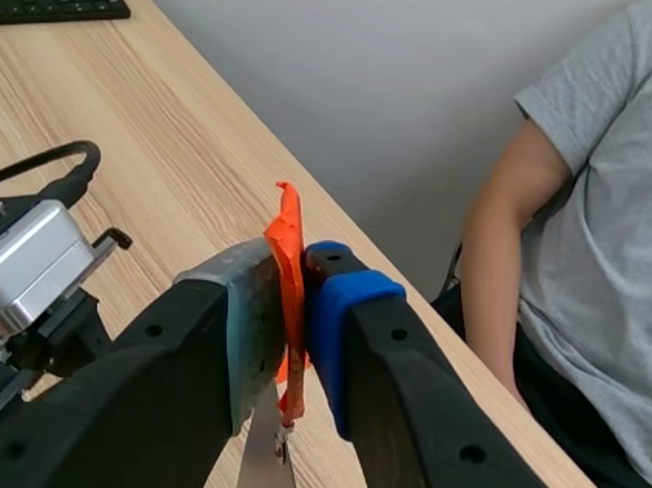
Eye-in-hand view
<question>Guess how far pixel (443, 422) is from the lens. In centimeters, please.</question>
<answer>7.1 cm.</answer>
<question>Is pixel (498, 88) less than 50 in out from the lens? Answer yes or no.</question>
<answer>Yes.</answer>
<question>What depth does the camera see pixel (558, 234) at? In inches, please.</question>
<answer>30.6 in.</answer>
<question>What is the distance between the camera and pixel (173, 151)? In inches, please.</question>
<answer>24.2 in.</answer>
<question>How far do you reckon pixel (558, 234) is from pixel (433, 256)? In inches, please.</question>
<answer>16.8 in.</answer>
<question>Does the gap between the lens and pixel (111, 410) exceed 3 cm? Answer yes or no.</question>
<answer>Yes.</answer>
